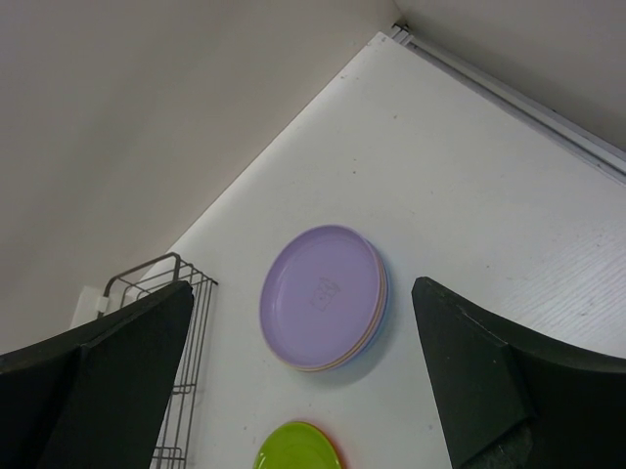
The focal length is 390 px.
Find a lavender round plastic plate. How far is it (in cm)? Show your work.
Position in the image: (320, 292)
Edge pixels: (283, 360), (356, 232)
Size in the image = √((356 - 283)² + (360 - 232)²) = 147 px
Physical size ≈ 20.5 cm
Distance from the camera = focal length · physical size / size in the image = 390 · 20.5 / 147 = 54.4 cm
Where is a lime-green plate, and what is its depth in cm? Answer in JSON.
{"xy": [296, 445], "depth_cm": 48.8}
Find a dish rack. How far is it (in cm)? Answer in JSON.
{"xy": [144, 278], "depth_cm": 90.5}
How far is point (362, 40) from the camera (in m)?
0.733
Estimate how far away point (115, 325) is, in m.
0.098
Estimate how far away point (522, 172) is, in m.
0.460
